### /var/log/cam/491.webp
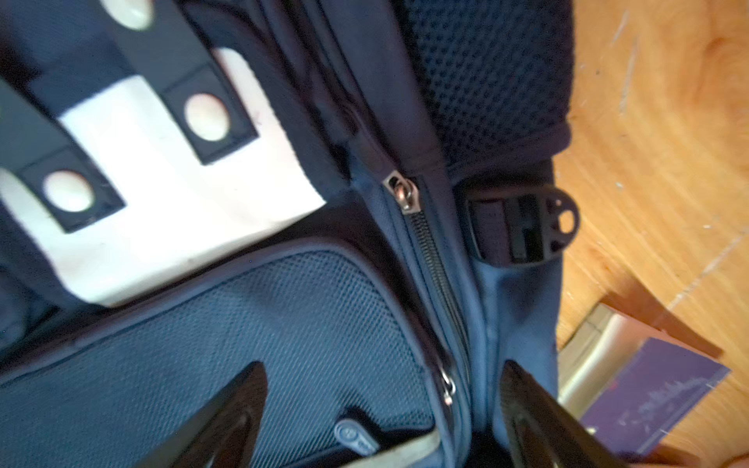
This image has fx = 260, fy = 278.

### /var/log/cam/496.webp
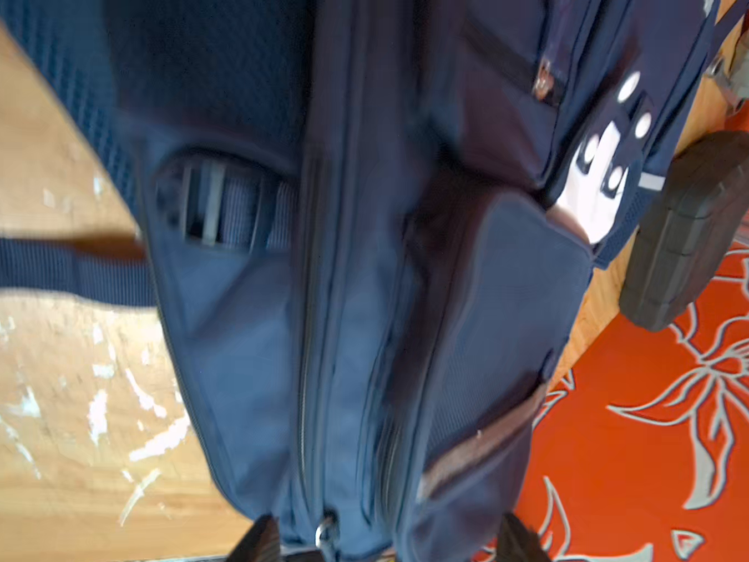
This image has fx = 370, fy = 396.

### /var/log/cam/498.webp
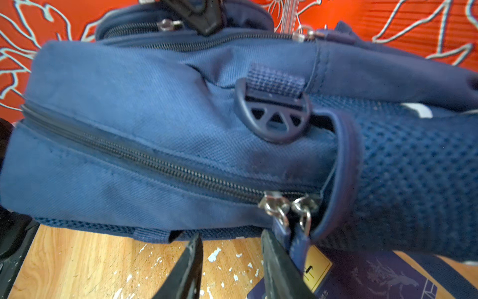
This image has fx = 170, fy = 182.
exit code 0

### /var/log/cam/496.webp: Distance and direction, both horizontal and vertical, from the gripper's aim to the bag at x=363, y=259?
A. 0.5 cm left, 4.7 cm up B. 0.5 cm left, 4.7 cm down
A

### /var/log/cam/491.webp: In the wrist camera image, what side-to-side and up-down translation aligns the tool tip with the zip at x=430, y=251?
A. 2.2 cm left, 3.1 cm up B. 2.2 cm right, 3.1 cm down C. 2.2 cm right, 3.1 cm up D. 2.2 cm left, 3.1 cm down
C

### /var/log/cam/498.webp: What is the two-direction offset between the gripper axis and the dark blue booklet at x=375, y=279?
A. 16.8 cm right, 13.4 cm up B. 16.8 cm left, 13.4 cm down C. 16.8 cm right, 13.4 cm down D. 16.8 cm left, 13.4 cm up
C

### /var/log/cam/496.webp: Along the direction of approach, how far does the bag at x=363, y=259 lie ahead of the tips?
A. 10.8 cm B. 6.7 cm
B

